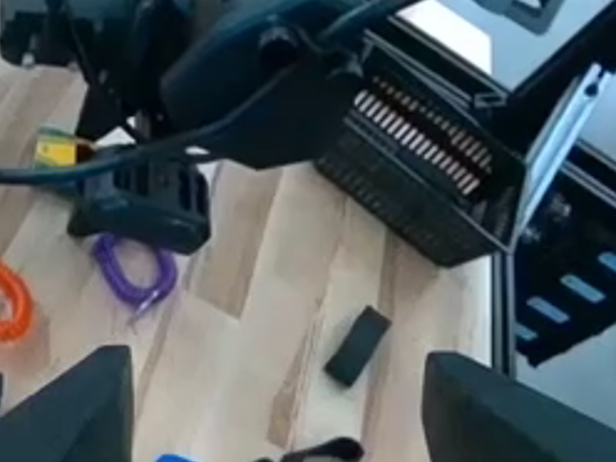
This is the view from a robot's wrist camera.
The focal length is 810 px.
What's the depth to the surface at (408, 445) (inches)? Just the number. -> 18.9
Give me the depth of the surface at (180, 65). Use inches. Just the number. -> 10.9
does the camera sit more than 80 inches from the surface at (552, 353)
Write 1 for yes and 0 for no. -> 0
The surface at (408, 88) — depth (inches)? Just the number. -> 24.9
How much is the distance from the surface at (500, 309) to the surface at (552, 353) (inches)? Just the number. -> 12.3
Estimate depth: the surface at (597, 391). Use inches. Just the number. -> 86.7
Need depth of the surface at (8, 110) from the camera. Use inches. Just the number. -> 17.7
